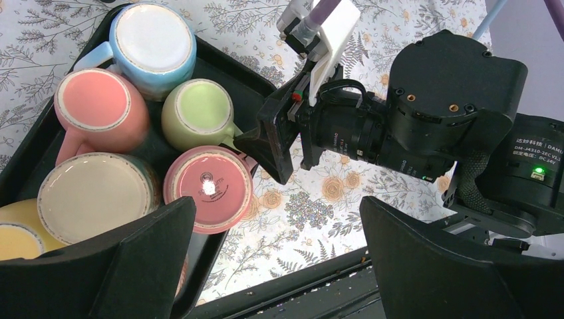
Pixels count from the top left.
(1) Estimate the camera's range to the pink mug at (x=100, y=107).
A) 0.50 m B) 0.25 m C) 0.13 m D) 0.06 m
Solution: B
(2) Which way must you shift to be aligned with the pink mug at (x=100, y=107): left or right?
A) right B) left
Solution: B
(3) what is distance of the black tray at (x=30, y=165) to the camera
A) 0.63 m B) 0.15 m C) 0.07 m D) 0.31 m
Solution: D
